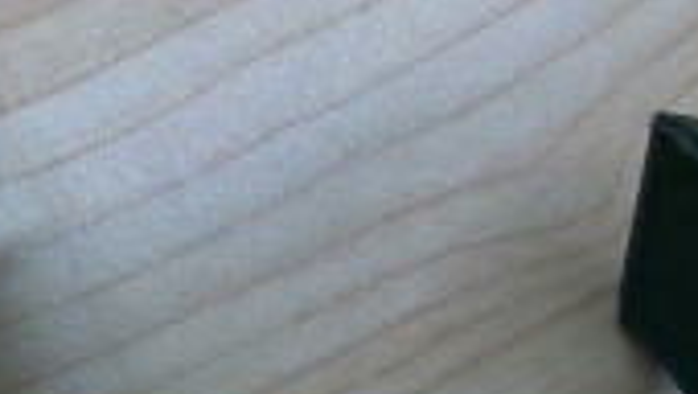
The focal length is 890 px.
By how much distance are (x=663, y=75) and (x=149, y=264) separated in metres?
0.070

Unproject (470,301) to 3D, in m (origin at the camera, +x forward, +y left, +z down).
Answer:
(0.104, -0.013, 0.012)

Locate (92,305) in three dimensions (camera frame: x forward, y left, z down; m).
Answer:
(0.098, 0.029, 0.012)

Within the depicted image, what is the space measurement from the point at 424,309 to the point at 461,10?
42 millimetres

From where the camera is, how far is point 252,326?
0.099 m

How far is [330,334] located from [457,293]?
0.051 feet

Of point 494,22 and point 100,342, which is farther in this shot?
point 494,22

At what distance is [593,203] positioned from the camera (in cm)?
11.2

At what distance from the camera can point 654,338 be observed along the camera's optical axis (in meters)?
0.097

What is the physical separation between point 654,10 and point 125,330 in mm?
82

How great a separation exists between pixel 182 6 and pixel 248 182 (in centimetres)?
2.7

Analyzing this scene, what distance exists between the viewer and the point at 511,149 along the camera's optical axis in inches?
4.46

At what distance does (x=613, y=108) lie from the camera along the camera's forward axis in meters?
0.118

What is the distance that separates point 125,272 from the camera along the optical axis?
10.0cm

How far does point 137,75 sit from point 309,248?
31 mm

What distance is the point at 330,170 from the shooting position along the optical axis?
0.109 m

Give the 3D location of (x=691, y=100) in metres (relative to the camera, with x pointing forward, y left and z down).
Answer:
(0.120, -0.043, -0.012)

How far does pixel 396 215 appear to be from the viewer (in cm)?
10.8

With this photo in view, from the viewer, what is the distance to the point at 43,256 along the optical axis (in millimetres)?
99
